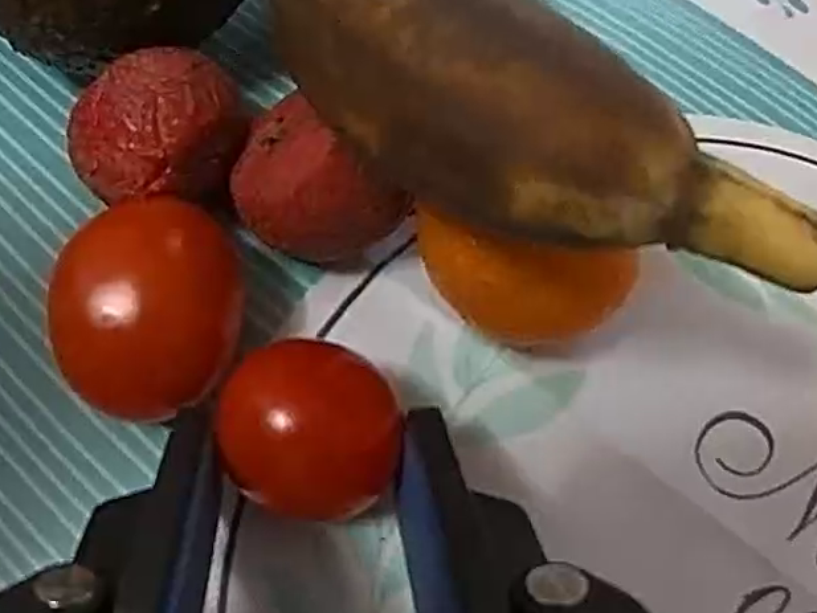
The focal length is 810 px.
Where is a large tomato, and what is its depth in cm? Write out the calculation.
Pixel: (144, 306)
Edge pixels: (146, 197), (146, 423)
Size in pixels = 423 - 197 = 226 px
Physical size: about 3.6 cm
Distance from the camera = focal length * physical size / size in pixels = 810 * 3.6 / 226 = 12.9 cm
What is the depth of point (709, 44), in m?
0.178
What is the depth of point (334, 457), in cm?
11.1
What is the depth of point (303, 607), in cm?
12.1
